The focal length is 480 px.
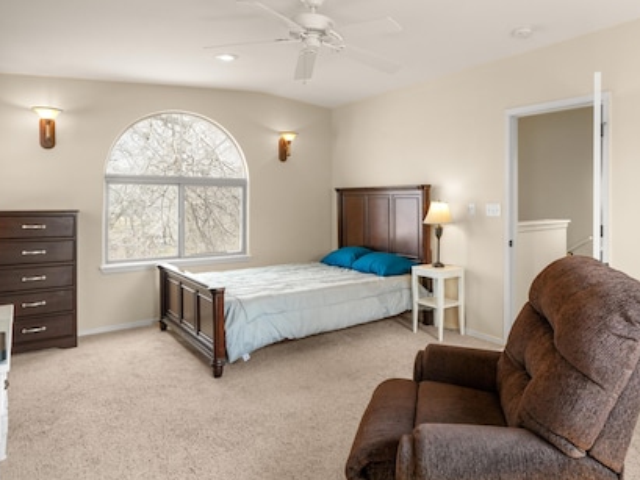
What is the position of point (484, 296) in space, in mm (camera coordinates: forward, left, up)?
(4181, -1482, -504)

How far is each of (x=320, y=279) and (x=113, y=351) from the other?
180 cm

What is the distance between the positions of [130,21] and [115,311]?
9.42 ft

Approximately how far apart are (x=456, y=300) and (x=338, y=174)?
237cm

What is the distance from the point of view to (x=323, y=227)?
6083 mm

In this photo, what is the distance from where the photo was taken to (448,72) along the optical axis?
4.30 m

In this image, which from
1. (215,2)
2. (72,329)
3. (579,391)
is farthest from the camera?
(72,329)

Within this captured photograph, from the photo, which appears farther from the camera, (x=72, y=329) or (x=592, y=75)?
(x=72, y=329)

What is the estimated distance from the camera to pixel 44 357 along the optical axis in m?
4.27

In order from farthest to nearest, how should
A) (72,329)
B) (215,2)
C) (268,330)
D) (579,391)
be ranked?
(72,329)
(268,330)
(215,2)
(579,391)

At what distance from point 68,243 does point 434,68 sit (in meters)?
3.52

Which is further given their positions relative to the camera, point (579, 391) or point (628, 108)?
point (628, 108)

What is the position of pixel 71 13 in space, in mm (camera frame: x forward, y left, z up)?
(3143, 1530, 1425)

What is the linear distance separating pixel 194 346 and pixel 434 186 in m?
2.57

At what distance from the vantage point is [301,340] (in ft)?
14.3

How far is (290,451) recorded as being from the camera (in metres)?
2.53

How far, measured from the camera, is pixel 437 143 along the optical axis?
4539 mm

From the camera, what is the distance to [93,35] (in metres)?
3.52

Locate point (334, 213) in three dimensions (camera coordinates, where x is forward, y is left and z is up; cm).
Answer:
(612, -20, 35)

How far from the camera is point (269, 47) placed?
3745mm

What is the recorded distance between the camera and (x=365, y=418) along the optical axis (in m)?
1.86

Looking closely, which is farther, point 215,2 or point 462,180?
point 462,180

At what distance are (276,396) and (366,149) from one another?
317 centimetres
